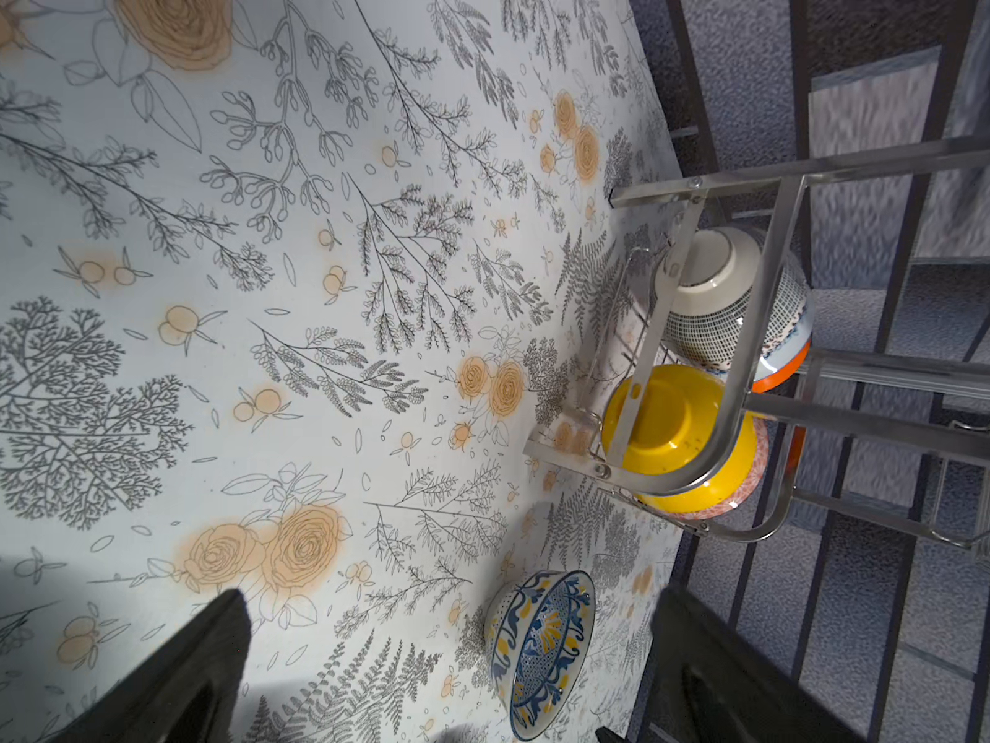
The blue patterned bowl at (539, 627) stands 5.2 cm high.
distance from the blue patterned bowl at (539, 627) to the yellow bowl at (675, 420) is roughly 21.8 cm
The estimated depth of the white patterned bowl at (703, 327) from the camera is 32.7 cm.
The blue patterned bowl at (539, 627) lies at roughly 37.8 cm from the camera.
